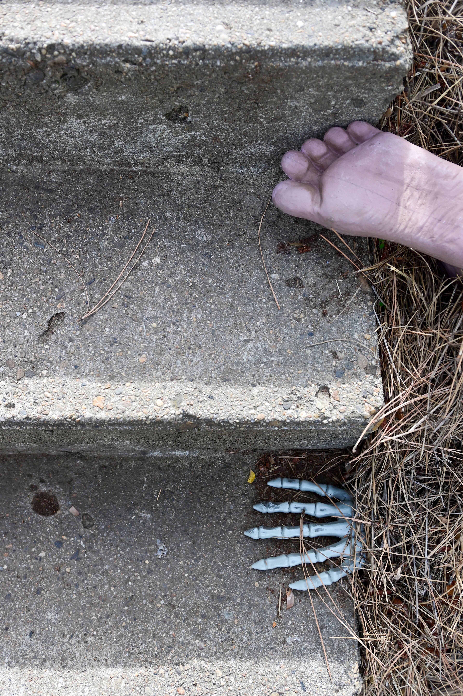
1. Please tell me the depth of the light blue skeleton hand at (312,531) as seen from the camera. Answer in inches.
22.4 in.
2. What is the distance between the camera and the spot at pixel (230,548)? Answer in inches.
About 22.9 in.
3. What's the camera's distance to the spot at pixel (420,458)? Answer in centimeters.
Its depth is about 51.4 cm.
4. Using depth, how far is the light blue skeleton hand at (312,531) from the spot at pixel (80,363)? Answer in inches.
About 11.8 in apart.
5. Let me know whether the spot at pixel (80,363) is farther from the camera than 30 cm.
yes
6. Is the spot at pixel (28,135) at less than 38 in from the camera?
yes
